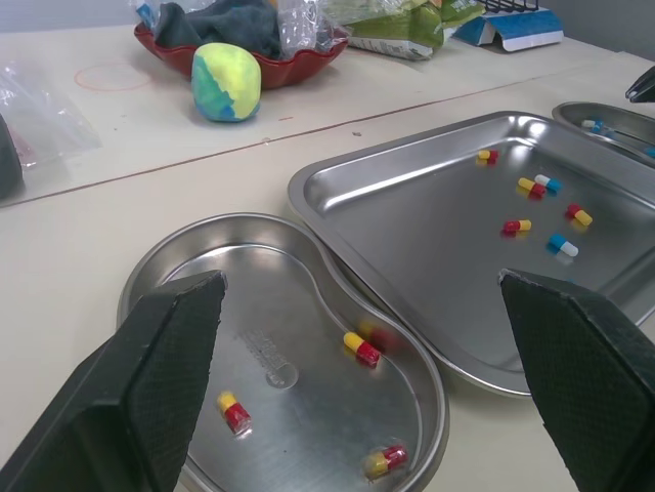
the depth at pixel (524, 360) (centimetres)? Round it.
9 centimetres.
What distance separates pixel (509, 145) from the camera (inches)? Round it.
16 inches.
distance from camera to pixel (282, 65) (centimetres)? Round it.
41 centimetres.
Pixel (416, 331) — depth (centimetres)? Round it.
19 centimetres.
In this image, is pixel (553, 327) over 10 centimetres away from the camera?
No.
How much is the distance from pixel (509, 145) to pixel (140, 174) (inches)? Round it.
13 inches.
